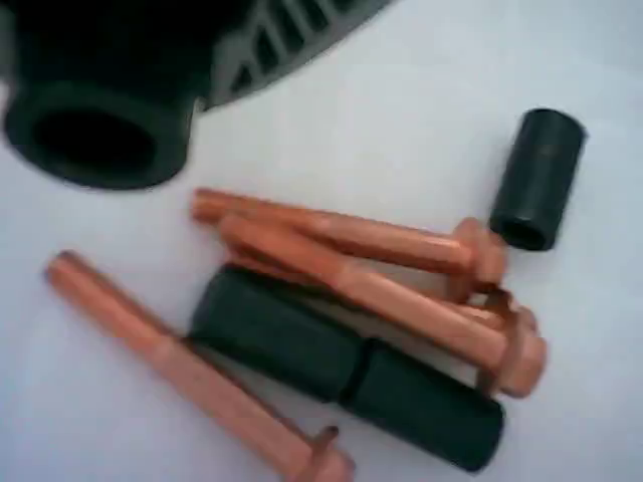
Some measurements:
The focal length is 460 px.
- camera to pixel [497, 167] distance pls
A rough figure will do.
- 22 cm
